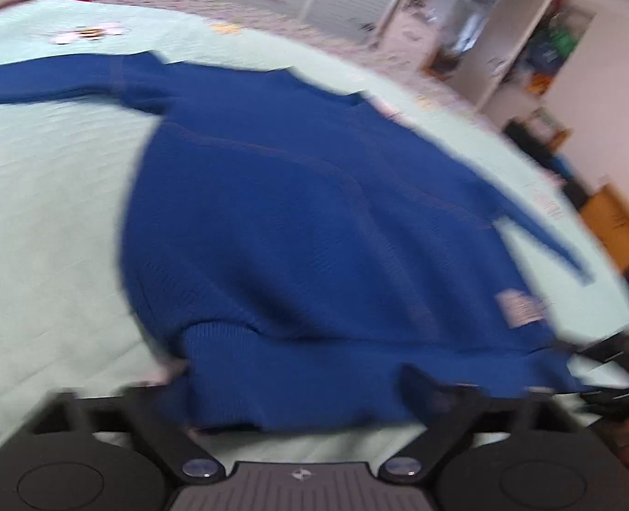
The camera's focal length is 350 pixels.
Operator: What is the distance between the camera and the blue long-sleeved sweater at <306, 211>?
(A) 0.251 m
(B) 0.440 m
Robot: (A) 0.251 m
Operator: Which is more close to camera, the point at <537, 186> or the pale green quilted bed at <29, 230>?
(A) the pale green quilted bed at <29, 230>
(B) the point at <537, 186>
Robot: (A) the pale green quilted bed at <29, 230>
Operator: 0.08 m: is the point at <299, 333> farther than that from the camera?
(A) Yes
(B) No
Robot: (A) Yes
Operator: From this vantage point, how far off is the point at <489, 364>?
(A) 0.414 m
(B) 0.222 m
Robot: (B) 0.222 m
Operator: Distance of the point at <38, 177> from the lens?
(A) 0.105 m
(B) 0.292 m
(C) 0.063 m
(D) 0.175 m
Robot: (D) 0.175 m
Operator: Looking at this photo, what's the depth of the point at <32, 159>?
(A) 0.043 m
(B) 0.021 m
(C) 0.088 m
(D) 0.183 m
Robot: (D) 0.183 m
